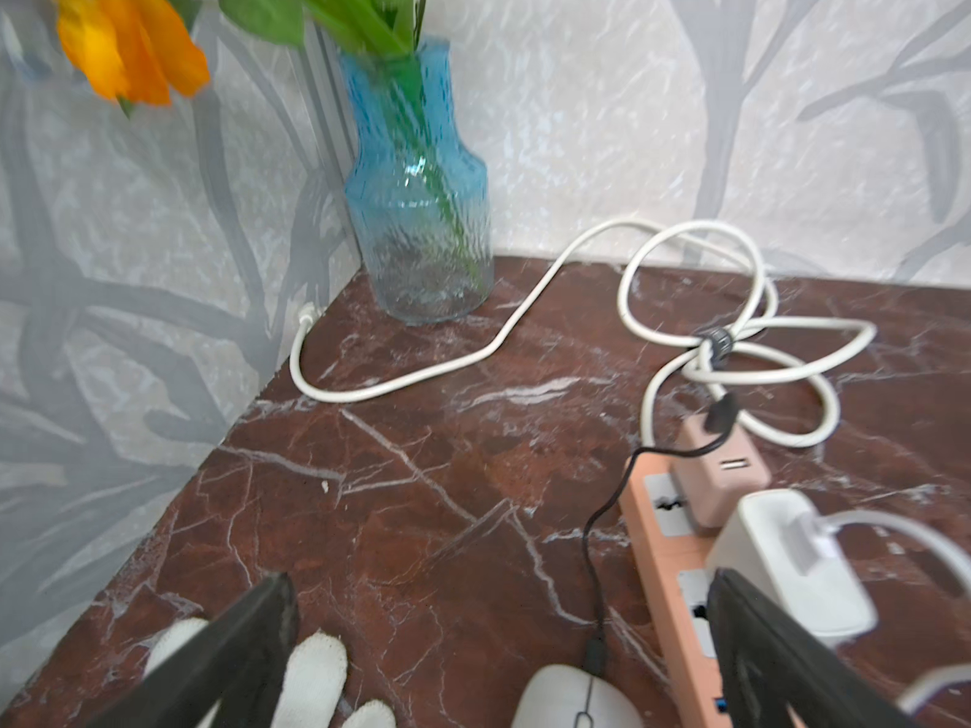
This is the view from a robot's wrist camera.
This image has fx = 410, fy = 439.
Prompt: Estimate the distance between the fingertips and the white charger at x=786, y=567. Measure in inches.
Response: The gap is 4.4 in.

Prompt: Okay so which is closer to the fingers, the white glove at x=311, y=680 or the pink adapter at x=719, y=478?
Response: Looks like the pink adapter.

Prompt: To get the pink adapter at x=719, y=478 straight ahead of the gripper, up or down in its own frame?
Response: To aim directly at the pink adapter at x=719, y=478, the end effector must shift, in its own frame, down.

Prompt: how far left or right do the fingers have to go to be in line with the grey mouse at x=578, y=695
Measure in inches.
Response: Roughly 1.3 in to the right.

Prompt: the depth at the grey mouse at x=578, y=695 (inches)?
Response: Its depth is about 6.9 in.

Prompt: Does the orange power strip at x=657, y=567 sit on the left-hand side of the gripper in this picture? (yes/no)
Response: no

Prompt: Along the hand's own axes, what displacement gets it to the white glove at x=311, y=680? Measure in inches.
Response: Measured from the fingertips in the gripper's own frame, the white glove at x=311, y=680 lies 3.6 in to the left, 5.2 in down and 2.0 in forward.

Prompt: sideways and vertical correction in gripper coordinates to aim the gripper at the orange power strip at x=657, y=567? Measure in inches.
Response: Move the gripper 3.0 in to the right and 3.3 in down.

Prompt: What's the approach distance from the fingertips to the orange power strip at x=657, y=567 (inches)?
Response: Roughly 2.8 in ahead of the tips.

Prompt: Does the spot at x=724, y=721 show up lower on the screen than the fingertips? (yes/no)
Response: Yes.

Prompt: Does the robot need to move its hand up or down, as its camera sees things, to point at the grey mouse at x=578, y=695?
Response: Down.

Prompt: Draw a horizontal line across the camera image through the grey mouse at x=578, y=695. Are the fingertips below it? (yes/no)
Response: No.

